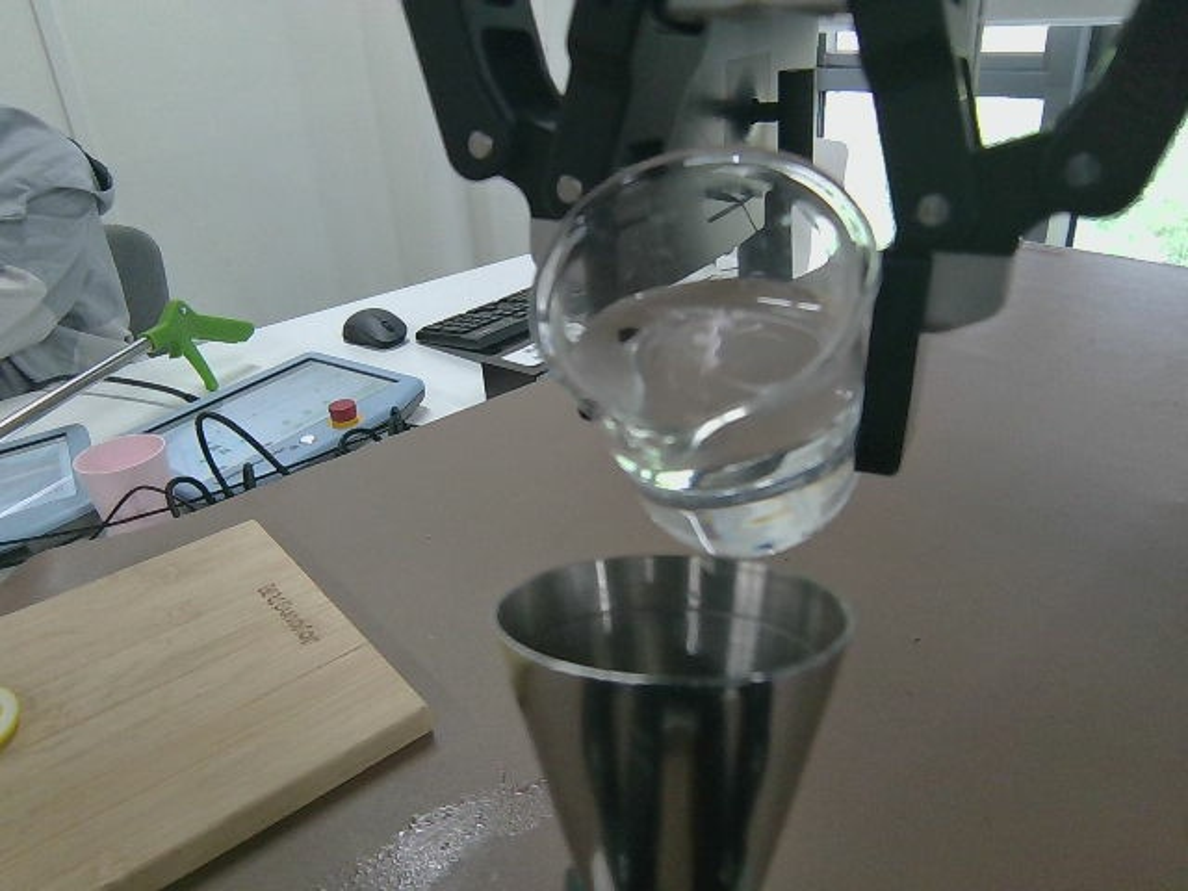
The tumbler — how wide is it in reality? ~2.2 inches
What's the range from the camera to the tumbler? ~5.7 inches
